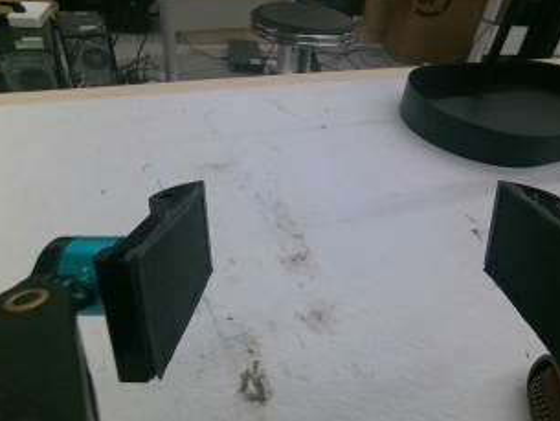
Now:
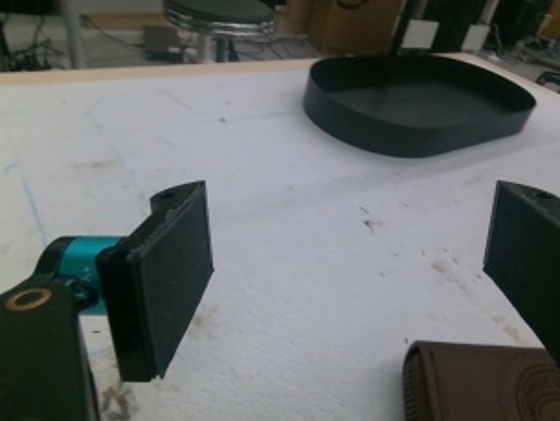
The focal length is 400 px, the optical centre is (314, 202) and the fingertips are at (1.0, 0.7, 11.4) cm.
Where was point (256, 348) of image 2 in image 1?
[375, 347]
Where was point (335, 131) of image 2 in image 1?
[434, 139]
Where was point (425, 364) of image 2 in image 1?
out of view
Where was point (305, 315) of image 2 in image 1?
[421, 319]
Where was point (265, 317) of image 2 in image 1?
[382, 318]
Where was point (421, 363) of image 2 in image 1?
[555, 378]
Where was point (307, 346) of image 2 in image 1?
[426, 350]
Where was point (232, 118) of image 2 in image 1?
[332, 125]
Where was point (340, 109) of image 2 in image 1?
[441, 116]
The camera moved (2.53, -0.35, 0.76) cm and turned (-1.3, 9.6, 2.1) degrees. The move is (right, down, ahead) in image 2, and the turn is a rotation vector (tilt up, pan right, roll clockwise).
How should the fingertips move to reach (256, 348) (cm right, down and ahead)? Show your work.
Same point in image 1: (375, 347)
Lens distortion: small
With the camera's turn undone = (375, 347) rotated by (1.3, -9.6, -2.1) degrees = (312, 334)
Disparity in x = 312 - 256 = 56 px
Pixels from centre = 312 - 314 = -2 px
Depth = (focal length × move right - pixels from centre × move ahead) / disparity = (400 × 2.53 - (-2) × 0.76) / 56 = (1012 - (-1.52)) / 56 = 1013.52 / 56 = 18.1 cm
Right of the camera = (x - centre x) × depth / focal length = (256 - 314) × 18.1 / 400 = -2.6 cm
Down from the camera = (y - centre y) × depth / focal length = (348 - 202) × 18.1 / 400 = 6.6 cm
From the fingertips = (right, down, depth) - fingertips = (-2.6, 6.6, 18.1) - (1.0, 0.7, 11.4) = (-3.6, 5.9, 6.7) cm
Between the fingers? no
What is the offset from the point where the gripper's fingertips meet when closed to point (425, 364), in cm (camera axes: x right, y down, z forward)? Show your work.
Same point in image 1: out of view, so can't triangulate
Estimated depth ≈ 16.8 cm
Right of the camera = (x - centre x) × depth / focal length = (425 - 314) × 16.8 / 400 = 4.7 cm
Down from the camera = (y - centre y) × depth / focal length = (364 - 202) × 16.8 / 400 = 6.8 cm
From the fingertips = (right, down, depth) - fingertips = (4.7, 6.8, 16.8) - (1.0, 0.7, 11.4) = (3.7, 6.1, 5.4) cm
Between the fingers? no
